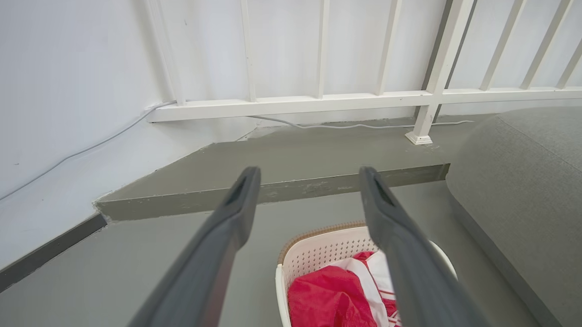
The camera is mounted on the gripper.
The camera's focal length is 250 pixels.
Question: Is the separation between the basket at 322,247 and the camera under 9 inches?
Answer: no

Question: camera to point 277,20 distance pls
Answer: 31.8 inches

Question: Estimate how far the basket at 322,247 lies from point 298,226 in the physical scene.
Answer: 6.6 inches

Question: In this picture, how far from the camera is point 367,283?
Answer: 18.3 inches

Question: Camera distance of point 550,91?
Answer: 32.9 inches

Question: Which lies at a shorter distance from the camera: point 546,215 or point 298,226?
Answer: point 546,215

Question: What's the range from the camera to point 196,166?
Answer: 30.4 inches

